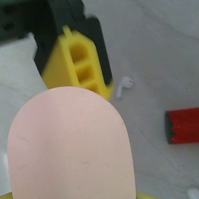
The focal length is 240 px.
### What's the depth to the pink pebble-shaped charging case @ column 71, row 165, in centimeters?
I'd say 7.4 centimeters.

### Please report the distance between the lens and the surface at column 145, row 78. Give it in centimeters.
Its depth is about 33.4 centimeters.

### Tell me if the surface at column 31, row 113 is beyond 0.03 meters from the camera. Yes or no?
yes

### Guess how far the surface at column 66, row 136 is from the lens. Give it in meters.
That's 0.074 meters.

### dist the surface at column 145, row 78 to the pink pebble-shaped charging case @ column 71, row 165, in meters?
Close to 0.273 meters.

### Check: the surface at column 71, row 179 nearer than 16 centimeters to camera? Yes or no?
yes

